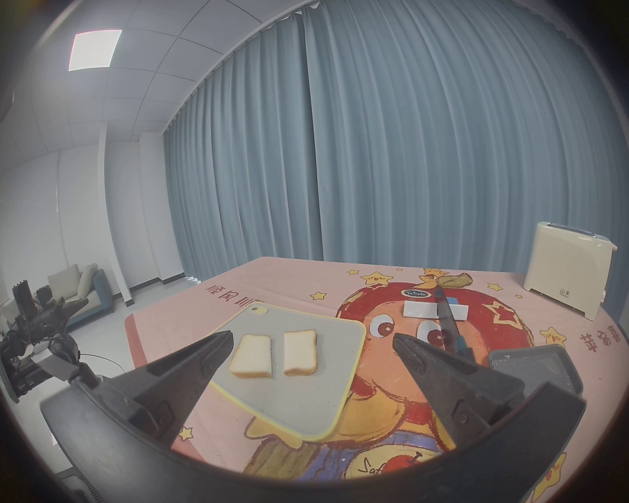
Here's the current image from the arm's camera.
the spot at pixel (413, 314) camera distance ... 0.264 m.
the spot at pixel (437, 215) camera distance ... 0.778 m.
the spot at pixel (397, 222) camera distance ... 0.894 m.
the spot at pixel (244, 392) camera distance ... 0.160 m.
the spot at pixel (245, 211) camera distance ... 1.480 m.
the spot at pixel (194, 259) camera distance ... 2.341 m.
